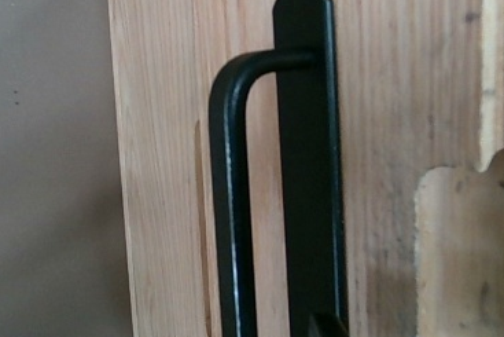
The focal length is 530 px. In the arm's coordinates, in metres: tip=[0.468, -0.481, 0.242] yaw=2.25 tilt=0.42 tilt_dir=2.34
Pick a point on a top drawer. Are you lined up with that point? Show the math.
Top drawer: at (390, 61)
Spot straight below the gripper: (32, 160)
Error right in the picture: about 0.047 m
Error up in the picture: about 0.071 m
Picture right, in the arm's axes = (cos(yaw), sin(yaw)) = (cos(2.25), sin(2.25)) = (-0.628, 0.778)
Picture up, in the arm's axes = (-sin(yaw), cos(yaw)) = (-0.778, -0.628)
Move = error right * picture right + error up * picture up = 0.047 * (-0.628, 0.778) + 0.071 * (-0.778, -0.628) = (-0.085, -0.008) m
New position = tip + move = (0.468, -0.481) + (-0.085, -0.008) = (0.383, -0.489) m
Distance to move = sqrt((-0.085)^2 + (-0.008)^2) = 0.085 m
Lined up (within 0.02 m)? 0.085 >= 0.02, so no
